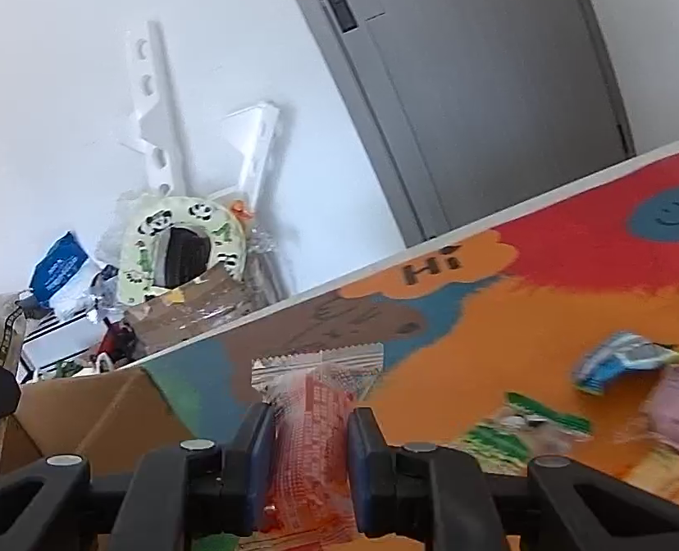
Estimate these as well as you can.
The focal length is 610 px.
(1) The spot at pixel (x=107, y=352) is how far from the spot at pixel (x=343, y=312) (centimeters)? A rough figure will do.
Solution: approx 164cm
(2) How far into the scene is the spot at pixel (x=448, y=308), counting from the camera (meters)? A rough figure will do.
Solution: That's 0.45m.
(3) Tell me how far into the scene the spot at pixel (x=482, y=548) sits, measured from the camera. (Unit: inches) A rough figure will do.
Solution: Its depth is about 3in.
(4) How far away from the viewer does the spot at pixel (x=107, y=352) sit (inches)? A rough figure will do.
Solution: 77in from the camera.
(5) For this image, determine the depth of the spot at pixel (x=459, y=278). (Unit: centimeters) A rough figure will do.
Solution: About 49cm.
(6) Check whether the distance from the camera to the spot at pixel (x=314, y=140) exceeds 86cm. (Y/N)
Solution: Y
